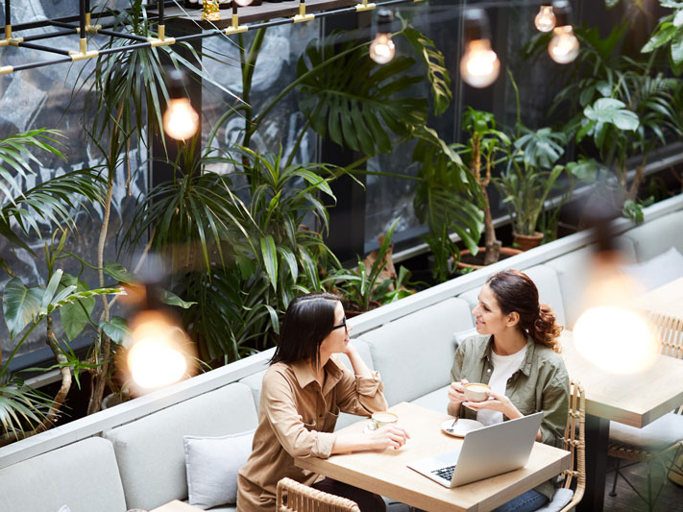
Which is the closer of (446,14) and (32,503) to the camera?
(32,503)

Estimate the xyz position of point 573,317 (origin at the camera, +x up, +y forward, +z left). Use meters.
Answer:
(-0.37, 6.08, -1.39)

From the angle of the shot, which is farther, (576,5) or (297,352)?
(576,5)

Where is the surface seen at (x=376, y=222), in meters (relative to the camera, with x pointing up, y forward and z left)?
(0.22, 6.47, -0.22)

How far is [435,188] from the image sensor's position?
6.15 metres

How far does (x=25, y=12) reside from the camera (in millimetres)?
4258

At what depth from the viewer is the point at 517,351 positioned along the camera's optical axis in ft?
12.7

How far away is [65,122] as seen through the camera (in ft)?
14.8

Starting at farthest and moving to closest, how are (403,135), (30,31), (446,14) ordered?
(446,14), (403,135), (30,31)

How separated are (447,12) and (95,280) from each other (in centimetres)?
310

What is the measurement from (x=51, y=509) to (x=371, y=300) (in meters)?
2.53

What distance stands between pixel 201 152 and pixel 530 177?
2.68 meters

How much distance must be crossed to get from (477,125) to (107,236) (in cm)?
260

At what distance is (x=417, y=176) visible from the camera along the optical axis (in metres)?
6.35

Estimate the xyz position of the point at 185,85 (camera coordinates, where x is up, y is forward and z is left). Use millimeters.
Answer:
(814, 4804, 741)

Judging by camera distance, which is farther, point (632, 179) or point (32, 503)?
point (632, 179)

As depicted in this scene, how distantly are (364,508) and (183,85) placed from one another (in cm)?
192

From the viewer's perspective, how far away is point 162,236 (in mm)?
4390

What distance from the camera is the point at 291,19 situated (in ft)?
12.5

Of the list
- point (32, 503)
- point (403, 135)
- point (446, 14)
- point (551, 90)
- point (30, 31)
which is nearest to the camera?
point (32, 503)

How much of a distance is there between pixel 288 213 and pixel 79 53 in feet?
6.55

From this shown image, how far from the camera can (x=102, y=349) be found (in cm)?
418

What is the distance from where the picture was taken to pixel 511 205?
736 centimetres
